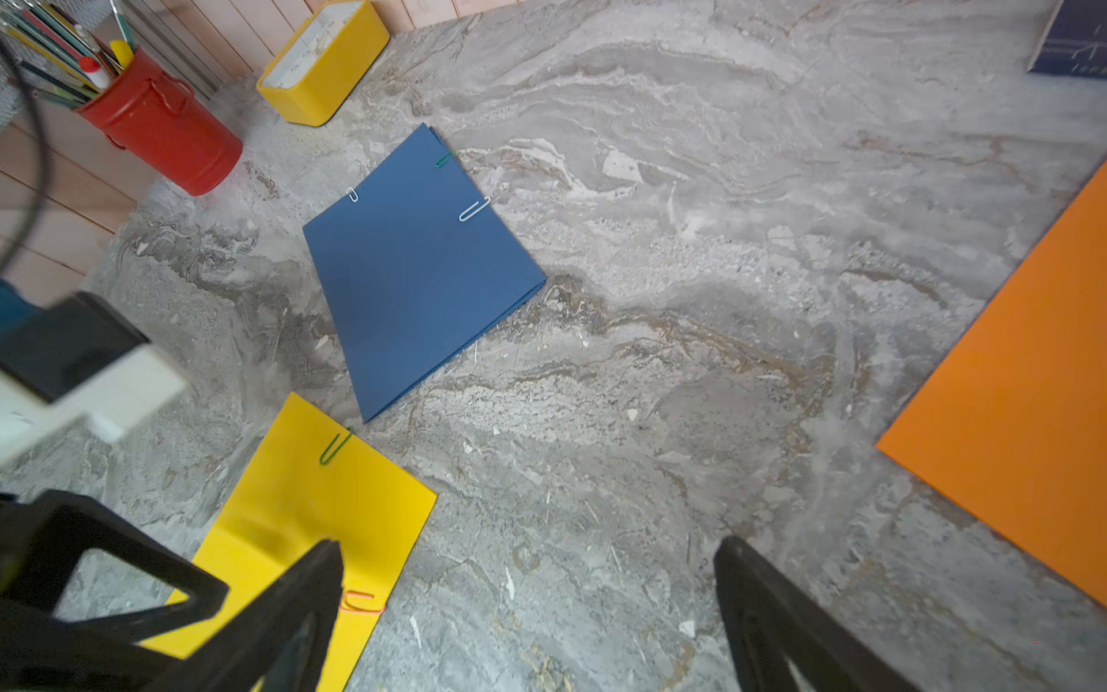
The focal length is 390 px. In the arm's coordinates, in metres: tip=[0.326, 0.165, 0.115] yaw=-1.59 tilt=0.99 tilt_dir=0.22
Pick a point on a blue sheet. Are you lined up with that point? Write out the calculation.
Blue sheet: at (413, 287)
Where the gripper would land if it went straight down: (610, 562)
Error right in the image ≈ -0.136 m
Error up in the image ≈ 0.173 m
Image right, in the arm's axes = (cos(yaw), sin(yaw)) = (cos(-1.59), sin(-1.59)) = (-0.019, -1.000)
Image up, in the arm's axes = (-sin(yaw), cos(yaw)) = (1.000, -0.019)
Move = error right * image right + error up * image up = -0.136 * (-0.019, -1.000) + 0.173 * (1.000, -0.019) = (0.176, 0.133) m
New position = tip + move = (0.326, 0.165) + (0.176, 0.133) = (0.502, 0.298) m
Length of the move = sqrt(0.176^2 + 0.133^2) = 0.221 m
Lined up (within 0.02 m)? 0.221 >= 0.02, so no
